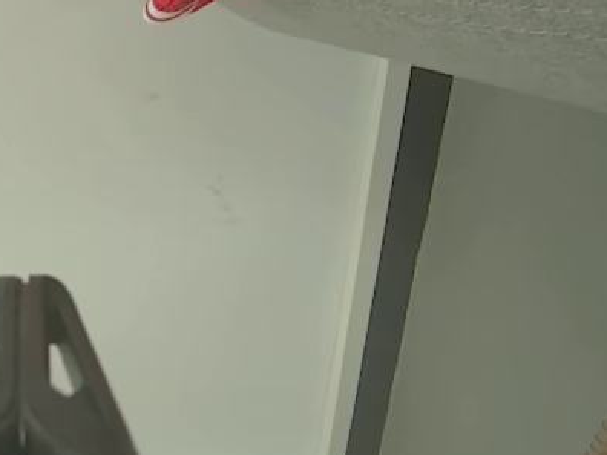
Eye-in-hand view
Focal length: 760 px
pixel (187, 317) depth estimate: 0.715 m.
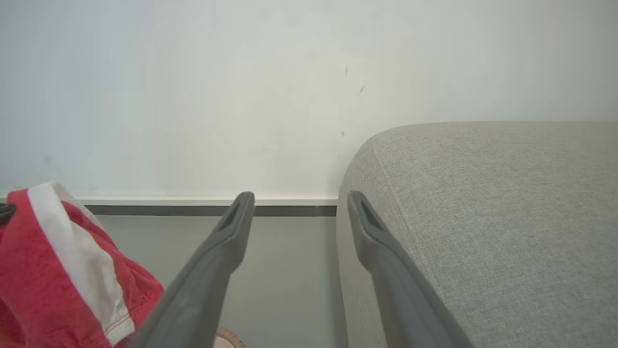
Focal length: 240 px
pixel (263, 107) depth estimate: 0.472 m.
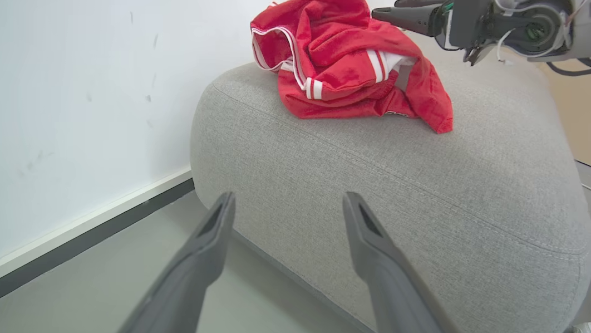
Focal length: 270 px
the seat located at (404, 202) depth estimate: 0.284 m.
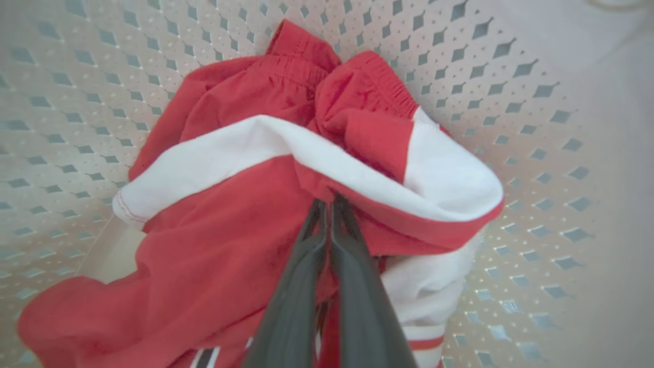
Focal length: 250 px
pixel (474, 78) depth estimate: 0.122 m.
